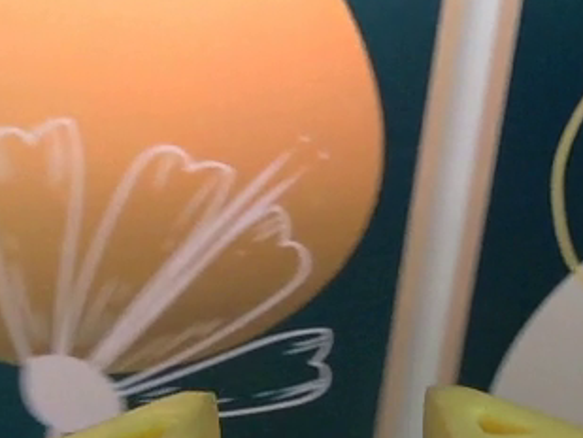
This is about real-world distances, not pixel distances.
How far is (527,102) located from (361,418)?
200mm

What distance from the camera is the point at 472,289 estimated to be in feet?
1.392

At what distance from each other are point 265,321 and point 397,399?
9.5 cm

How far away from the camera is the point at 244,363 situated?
40.9 centimetres

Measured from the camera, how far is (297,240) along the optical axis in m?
0.392

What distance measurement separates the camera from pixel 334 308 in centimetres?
41.0

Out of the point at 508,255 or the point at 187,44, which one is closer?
the point at 187,44

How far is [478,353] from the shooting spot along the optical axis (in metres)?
0.439

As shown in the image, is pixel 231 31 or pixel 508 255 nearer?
pixel 231 31

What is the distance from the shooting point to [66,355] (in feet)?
1.269

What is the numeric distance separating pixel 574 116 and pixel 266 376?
0.220 m

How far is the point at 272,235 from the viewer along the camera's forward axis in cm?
38.9

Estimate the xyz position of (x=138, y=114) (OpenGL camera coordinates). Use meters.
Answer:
(-0.073, 0.050, -0.355)

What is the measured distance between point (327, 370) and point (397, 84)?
16.2cm

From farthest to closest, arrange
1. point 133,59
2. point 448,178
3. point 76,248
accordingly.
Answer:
1. point 448,178
2. point 76,248
3. point 133,59

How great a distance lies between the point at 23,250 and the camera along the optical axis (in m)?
0.364

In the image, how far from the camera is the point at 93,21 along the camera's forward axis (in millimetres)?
337

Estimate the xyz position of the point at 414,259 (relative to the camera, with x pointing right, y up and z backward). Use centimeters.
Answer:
(6.7, -2.2, -41.0)

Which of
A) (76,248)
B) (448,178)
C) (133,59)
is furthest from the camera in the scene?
(448,178)

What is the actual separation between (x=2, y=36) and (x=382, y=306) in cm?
23.8

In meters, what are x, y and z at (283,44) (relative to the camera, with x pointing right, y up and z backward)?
(-0.004, 0.085, -0.358)

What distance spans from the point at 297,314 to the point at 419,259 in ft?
0.240

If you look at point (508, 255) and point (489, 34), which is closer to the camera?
point (489, 34)
